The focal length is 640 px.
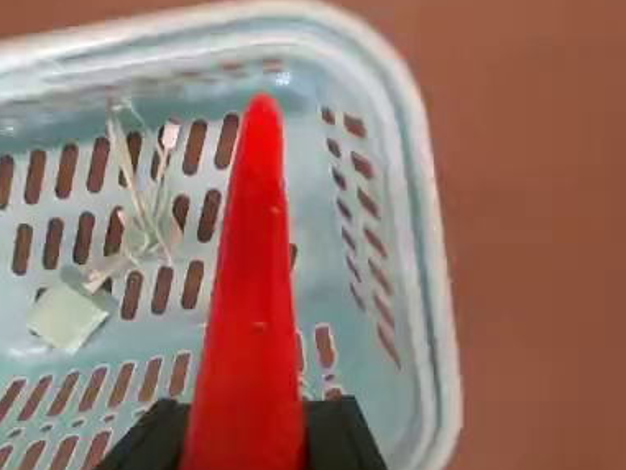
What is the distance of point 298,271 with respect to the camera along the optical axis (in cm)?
44.8

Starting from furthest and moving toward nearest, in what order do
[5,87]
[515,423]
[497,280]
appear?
[515,423] > [497,280] > [5,87]

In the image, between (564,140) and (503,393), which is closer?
(564,140)

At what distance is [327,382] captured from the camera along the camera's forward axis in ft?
1.246

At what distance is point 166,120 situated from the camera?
0.411m

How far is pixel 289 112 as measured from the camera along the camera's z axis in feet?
1.364

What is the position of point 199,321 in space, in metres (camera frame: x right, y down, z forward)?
(-0.081, 0.061, 0.451)

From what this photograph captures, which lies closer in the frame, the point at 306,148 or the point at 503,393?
the point at 306,148

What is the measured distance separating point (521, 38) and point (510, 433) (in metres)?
0.288

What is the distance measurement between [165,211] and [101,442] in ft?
0.504

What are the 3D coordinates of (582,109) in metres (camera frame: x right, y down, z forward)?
(0.180, -0.084, 0.427)

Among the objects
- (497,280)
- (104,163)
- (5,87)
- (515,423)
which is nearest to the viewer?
(5,87)

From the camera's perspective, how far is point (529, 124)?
42.8cm

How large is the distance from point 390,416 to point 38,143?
283mm

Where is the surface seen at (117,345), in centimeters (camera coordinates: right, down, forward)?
(-14.0, 7.9, 45.1)

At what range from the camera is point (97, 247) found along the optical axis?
0.433 m

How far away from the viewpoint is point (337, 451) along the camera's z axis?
4.67 inches

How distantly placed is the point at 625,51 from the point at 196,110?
28.4 centimetres

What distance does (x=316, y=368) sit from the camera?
1.297 feet

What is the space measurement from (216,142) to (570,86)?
238 mm

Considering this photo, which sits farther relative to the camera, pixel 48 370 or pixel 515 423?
pixel 515 423

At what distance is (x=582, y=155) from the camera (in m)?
0.435

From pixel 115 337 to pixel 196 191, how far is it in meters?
0.122
